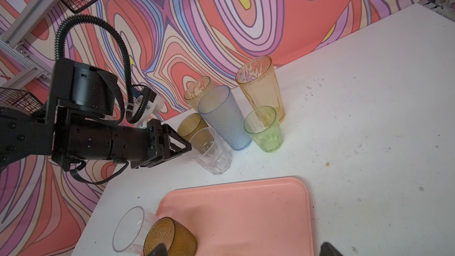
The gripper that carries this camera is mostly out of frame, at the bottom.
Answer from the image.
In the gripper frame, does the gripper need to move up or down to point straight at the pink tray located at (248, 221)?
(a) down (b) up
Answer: a
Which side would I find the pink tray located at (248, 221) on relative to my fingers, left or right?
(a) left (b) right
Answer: b
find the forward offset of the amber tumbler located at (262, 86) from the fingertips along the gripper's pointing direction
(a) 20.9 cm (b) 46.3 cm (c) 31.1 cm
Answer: c
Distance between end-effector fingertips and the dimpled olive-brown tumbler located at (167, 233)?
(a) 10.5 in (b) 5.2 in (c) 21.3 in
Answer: a
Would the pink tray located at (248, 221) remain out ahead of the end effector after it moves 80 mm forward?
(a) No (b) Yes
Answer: b
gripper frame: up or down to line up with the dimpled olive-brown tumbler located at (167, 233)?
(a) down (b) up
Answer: a
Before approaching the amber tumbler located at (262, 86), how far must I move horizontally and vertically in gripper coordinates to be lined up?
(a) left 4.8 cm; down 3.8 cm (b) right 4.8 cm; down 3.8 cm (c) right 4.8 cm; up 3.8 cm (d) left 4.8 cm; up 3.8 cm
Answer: c
